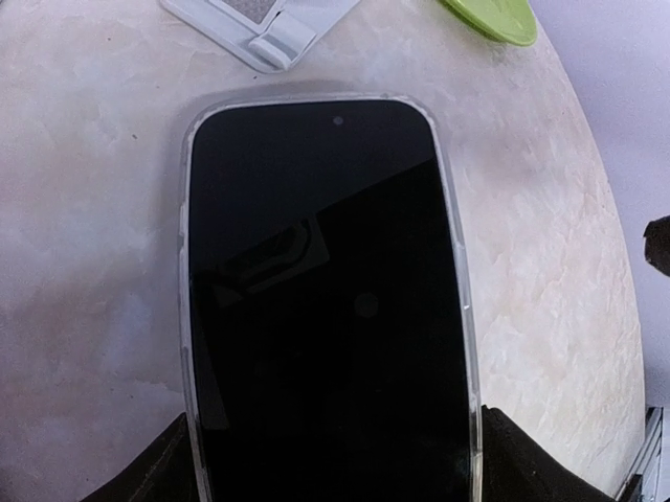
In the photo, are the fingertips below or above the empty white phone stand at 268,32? Below
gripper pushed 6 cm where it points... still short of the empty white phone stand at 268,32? Yes
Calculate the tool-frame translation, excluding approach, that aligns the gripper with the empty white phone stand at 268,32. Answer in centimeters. 2.5 cm left, then 10.7 cm up
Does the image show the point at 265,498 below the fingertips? Yes
